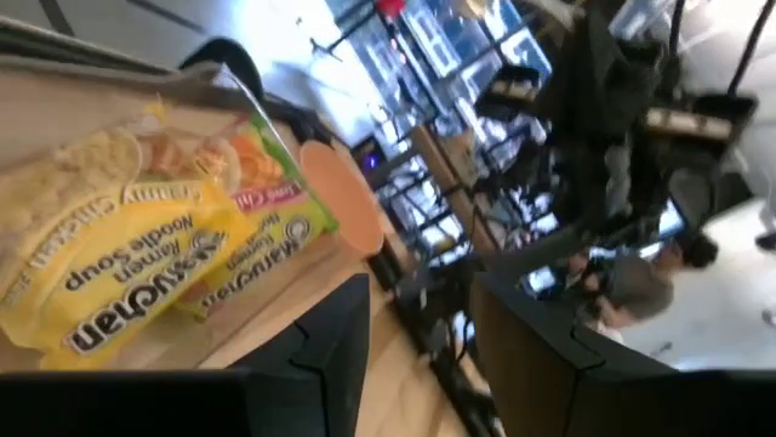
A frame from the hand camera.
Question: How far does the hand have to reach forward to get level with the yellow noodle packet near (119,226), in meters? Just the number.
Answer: 0.089

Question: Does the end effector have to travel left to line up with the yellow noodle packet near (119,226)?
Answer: yes

